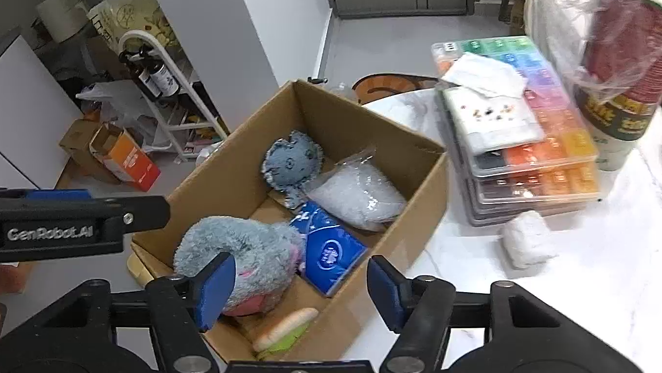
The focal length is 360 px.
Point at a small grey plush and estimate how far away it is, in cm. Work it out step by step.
Location: (290, 164)
Edges: (276, 191), (309, 136)
Apparent size = √((309 − 276)² + (191 − 136)²) = 64 px
Actual size ≈ 6.3 cm
Depth = focal length × actual size / apparent size = 360 × 6.3 / 64 = 35.4 cm
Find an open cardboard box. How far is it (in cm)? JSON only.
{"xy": [392, 135], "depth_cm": 27.4}
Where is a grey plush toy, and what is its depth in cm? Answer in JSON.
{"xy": [241, 247], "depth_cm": 26.6}
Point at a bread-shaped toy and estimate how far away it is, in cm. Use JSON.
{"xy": [285, 329], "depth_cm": 23.0}
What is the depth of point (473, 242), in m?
0.295
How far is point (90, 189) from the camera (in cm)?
153.3
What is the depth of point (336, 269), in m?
0.285
